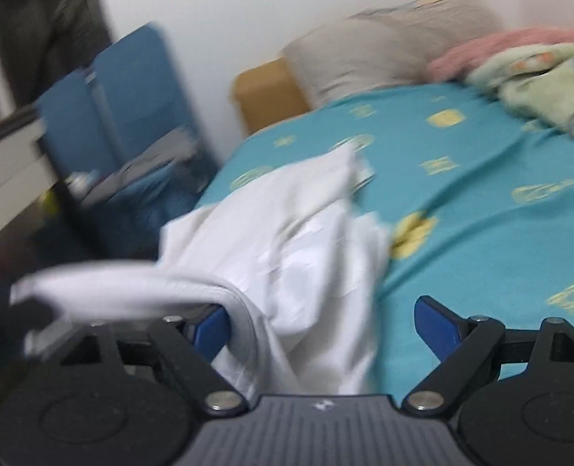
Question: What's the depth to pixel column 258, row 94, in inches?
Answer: 42.7

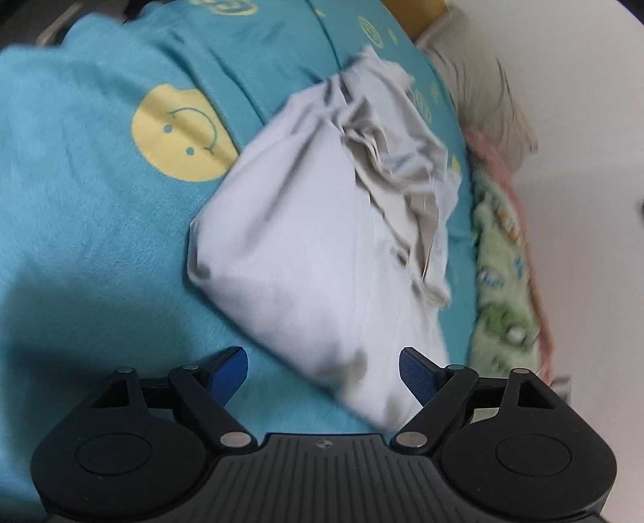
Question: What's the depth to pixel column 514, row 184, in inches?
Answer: 48.6

